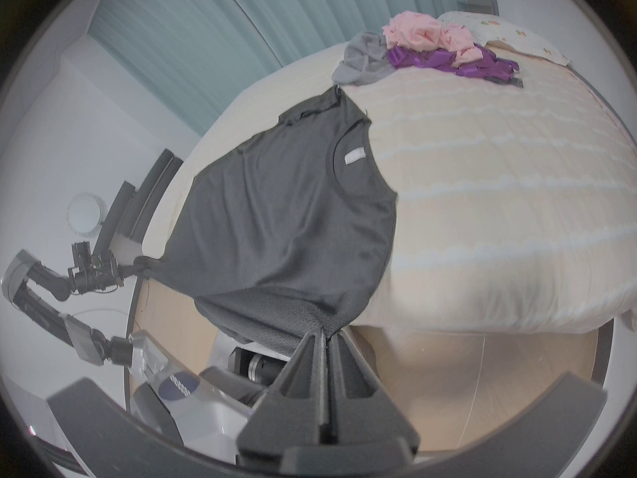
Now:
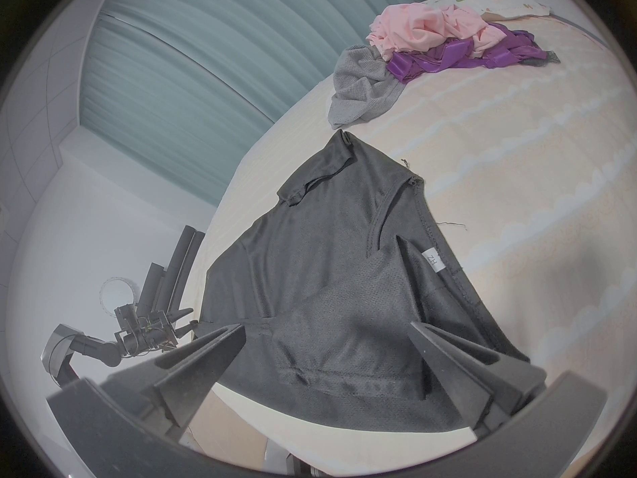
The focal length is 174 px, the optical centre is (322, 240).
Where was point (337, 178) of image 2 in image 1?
[324, 113]
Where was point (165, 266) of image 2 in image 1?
[137, 186]
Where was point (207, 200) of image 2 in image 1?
[192, 127]
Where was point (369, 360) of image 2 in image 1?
[316, 195]
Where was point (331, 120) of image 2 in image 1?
[334, 78]
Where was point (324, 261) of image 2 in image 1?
[302, 154]
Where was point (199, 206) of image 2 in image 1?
[182, 132]
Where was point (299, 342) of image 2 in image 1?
[274, 194]
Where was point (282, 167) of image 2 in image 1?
[284, 103]
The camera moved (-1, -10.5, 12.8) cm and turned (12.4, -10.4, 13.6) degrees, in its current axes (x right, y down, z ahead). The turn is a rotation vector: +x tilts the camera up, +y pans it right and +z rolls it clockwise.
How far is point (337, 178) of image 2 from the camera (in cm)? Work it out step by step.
Same point in image 1: (324, 113)
Lens distortion: too large to triangulate
Depth by eye ≈ 23.3 cm
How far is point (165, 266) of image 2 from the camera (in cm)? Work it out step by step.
Same point in image 1: (137, 186)
Lens distortion: too large to triangulate
Depth by eye ≈ 174.8 cm
